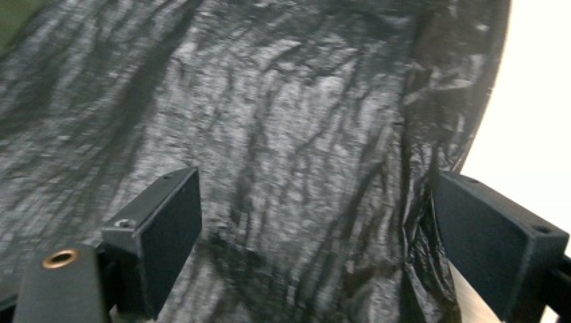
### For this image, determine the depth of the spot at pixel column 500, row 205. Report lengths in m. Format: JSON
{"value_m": 0.074}

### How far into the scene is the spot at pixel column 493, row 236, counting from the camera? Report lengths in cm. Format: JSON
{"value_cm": 7.3}

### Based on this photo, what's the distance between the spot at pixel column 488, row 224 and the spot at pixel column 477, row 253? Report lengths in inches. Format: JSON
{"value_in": 0.4}

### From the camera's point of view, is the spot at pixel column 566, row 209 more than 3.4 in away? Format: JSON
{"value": true}

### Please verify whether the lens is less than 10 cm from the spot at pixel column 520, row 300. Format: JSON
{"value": true}

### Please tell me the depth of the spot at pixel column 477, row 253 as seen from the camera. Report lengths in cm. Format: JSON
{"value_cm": 7.9}

